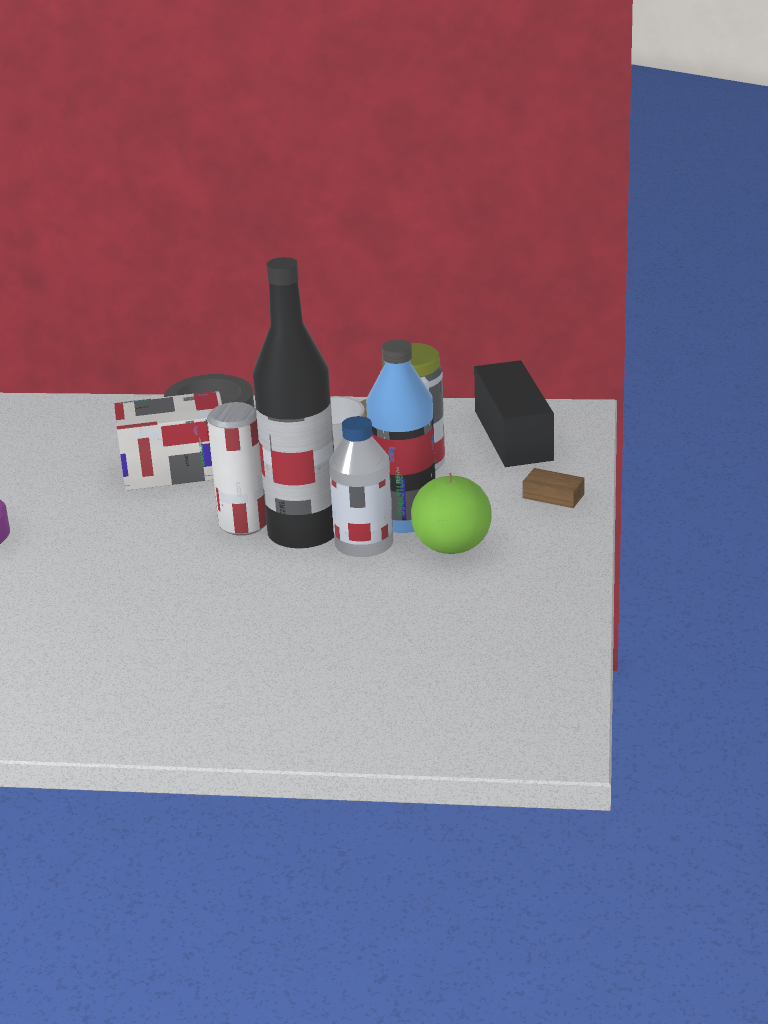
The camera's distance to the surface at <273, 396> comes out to 6 ft.
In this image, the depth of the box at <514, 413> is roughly 7 ft.
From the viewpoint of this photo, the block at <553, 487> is 6 ft away.
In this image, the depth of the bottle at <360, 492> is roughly 6 ft.
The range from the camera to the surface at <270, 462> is 6 ft.
